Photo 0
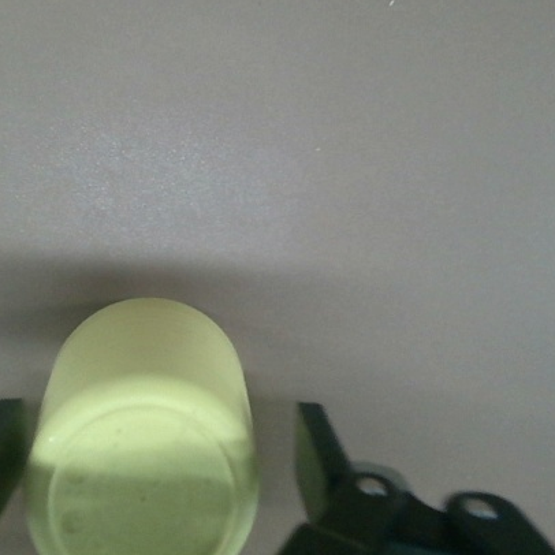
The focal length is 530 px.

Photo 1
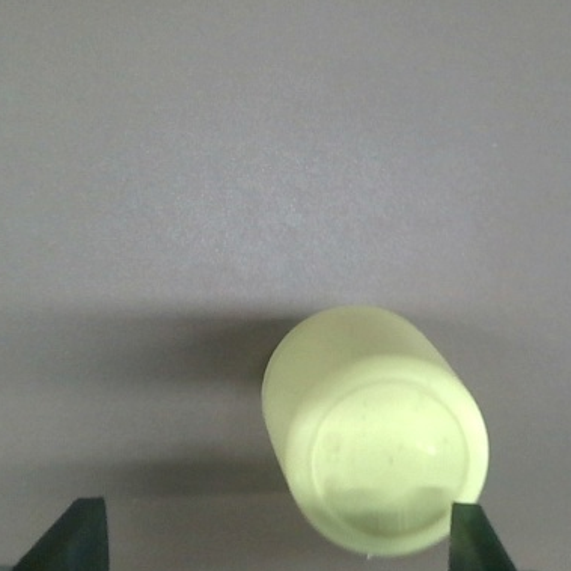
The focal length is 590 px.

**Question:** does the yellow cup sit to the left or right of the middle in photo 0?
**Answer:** Left

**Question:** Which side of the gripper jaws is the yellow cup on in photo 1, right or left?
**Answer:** Right

